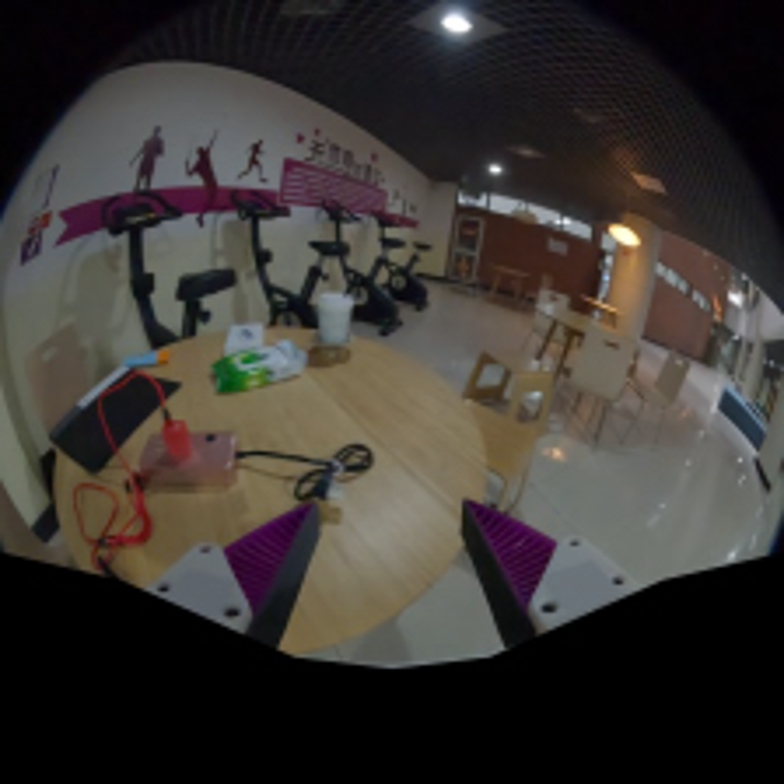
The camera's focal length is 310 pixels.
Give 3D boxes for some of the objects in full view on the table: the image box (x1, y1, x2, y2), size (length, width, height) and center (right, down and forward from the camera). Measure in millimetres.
1. black cable: [234, 444, 374, 500]; [201, 103, 41]; [-116, 108, 386] mm

